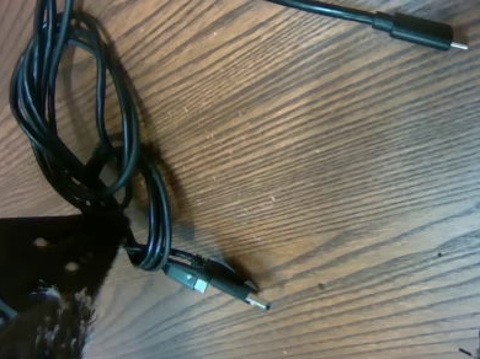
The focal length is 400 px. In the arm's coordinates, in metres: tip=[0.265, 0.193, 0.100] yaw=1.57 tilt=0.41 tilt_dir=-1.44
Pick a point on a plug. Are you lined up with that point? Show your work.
Plug: at (420, 31)
Where the gripper would land: (384, 145)
Offset right in the image ≈ 0.009 m
Offset up in the image ≈ 0.052 m
Image right, in the arm's axes = (cos(yaw), sin(yaw)) = (cos(1.57), sin(1.57)) = (0.001, 1.000)
Image up, in the arm's axes = (-sin(yaw), cos(yaw)) = (-1.000, 0.001)
Move = offset right × image right + offset up × image up = 0.009 × (0.001, 1.000) + 0.052 × (-1.000, 0.001) = (-0.052, 0.009) m
Goal = tip + move = (0.265, 0.193) + (-0.052, 0.009) = (0.213, 0.202) m
Length of the move = √((-0.052)² + 0.009²) = 0.053 m
Lined up (within 0.02 m)? 0.053 ≥ 0.02, so no
